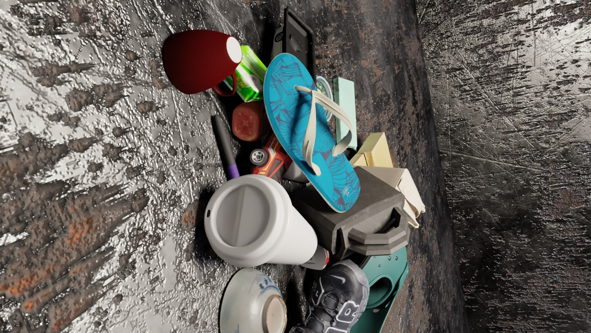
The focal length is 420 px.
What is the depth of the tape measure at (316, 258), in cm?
84.8
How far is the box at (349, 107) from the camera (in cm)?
116.9
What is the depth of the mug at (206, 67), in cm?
60.0
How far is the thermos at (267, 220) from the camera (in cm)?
66.9
